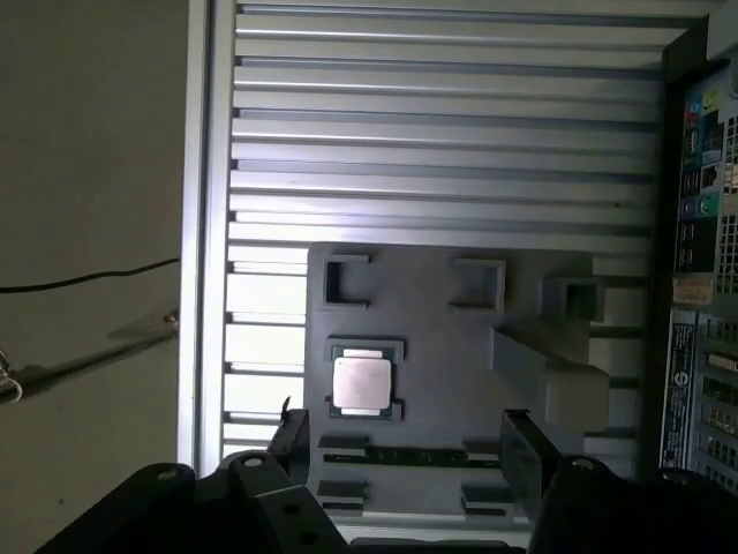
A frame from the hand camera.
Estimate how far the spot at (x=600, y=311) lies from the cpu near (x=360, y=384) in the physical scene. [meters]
0.175 m

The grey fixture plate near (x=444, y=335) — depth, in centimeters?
34.8 cm

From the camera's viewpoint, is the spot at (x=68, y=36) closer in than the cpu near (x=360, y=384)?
no

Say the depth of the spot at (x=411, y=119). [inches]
13.7 in

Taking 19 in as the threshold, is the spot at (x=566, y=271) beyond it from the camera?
no

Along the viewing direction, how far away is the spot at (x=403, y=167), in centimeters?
35.2 cm

